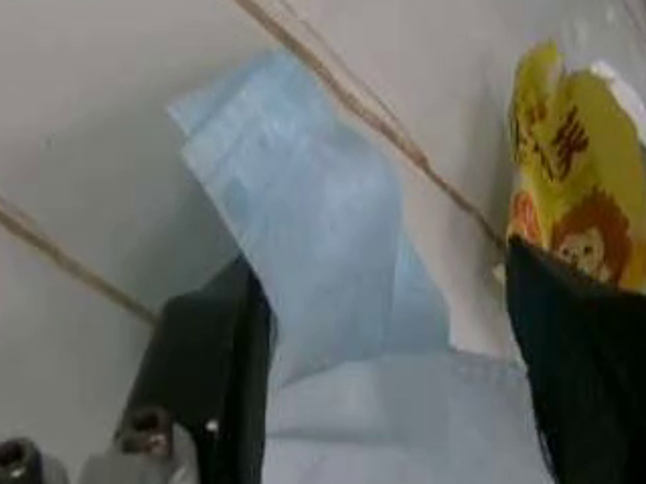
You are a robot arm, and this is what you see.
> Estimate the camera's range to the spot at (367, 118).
About 214 millimeters.
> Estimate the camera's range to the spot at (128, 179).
About 142 millimeters.
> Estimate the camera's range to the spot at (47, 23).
About 139 millimeters.
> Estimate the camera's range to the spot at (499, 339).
About 235 millimeters.
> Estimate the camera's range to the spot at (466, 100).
About 271 millimeters.
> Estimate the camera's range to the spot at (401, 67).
About 241 millimeters.
